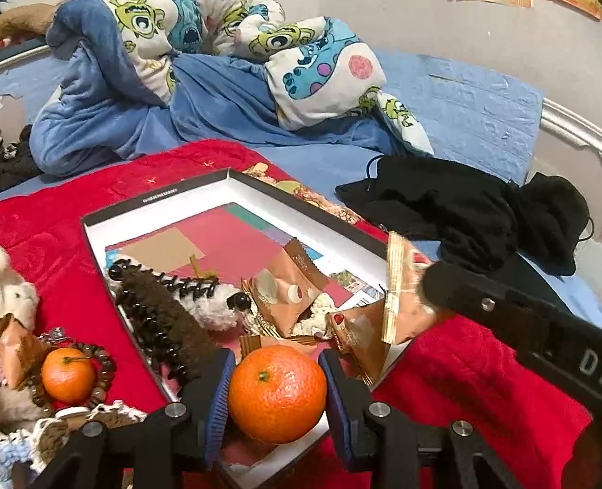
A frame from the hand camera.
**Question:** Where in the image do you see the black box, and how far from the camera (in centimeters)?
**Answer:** [163, 193], 31.8 centimetres

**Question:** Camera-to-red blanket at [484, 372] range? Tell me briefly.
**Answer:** Approximately 17.6 centimetres.

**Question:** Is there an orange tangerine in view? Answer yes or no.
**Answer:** yes

